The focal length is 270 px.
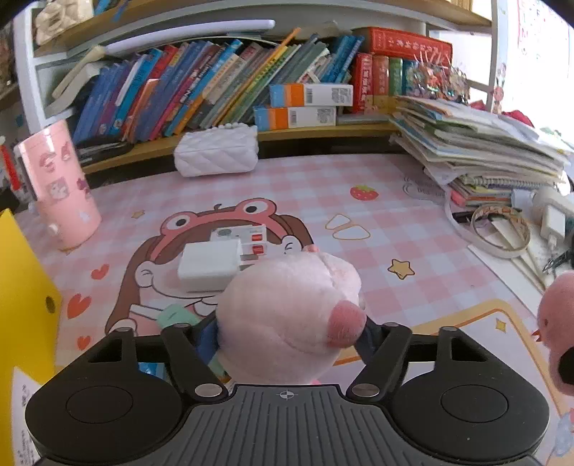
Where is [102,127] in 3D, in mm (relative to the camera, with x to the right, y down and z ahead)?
(-387, -248, 416)

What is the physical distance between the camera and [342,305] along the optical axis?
0.344 ft

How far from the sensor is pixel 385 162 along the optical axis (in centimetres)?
41.6

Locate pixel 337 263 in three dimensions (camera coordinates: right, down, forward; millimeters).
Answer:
(22, 7, 121)

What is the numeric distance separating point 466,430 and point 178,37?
55.4cm

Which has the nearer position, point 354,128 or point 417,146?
point 417,146

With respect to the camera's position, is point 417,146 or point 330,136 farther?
point 330,136

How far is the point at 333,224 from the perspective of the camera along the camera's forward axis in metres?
0.286

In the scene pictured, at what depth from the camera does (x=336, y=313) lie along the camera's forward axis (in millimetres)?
103

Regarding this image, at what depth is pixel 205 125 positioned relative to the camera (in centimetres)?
47.0

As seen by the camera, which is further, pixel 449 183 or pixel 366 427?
pixel 449 183

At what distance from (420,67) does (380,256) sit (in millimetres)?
419

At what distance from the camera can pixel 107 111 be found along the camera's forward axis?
0.400 m

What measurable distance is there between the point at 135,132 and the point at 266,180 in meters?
0.310

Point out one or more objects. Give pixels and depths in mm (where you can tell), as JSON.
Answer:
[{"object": "yellow box", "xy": [25, 305]}, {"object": "pale pink plush", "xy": [287, 315], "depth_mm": 105}]

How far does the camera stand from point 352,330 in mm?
102

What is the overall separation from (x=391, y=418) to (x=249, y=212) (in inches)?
11.19

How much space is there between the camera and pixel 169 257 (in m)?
0.256
